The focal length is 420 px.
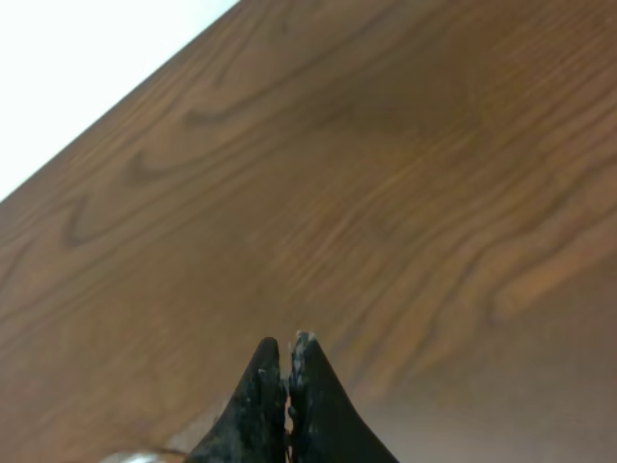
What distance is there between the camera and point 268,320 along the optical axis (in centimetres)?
33.1

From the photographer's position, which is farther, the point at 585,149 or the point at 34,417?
the point at 34,417

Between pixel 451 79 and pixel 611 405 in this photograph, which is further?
pixel 451 79

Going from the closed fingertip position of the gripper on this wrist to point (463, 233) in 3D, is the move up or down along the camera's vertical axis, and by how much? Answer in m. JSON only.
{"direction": "up", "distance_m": 0.033}

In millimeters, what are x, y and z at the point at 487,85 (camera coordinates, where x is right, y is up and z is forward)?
(133, 109, 319)

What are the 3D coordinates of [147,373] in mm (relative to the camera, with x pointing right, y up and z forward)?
(-139, -122, 350)

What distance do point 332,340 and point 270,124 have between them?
7.37 inches

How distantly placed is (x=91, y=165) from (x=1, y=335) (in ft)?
0.642

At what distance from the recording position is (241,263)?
1.133ft

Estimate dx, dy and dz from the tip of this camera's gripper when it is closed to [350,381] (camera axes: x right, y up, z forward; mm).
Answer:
(37, -75, 212)

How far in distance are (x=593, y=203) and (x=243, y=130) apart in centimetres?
26.8

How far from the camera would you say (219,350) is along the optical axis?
337 millimetres

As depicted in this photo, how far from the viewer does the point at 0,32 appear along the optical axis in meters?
0.293

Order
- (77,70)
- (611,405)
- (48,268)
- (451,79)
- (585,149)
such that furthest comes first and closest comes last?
(48,268), (77,70), (451,79), (585,149), (611,405)

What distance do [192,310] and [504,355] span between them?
23.8cm

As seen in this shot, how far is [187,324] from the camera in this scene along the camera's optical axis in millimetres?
348

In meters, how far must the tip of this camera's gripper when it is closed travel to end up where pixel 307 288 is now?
0.232

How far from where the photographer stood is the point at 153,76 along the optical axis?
0.404m

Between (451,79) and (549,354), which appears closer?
(549,354)

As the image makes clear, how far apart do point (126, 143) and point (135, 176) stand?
38mm

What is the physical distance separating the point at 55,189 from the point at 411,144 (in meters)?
0.353

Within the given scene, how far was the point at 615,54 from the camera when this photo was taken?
0.300 m

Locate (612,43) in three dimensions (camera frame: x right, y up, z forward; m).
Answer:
(0.210, 0.131, 0.302)

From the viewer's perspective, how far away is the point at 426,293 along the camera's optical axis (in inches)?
11.97

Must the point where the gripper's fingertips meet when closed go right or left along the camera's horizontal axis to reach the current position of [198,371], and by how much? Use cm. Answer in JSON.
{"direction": "left", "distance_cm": 8.4}

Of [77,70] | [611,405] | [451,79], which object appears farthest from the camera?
[77,70]

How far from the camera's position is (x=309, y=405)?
6.5cm
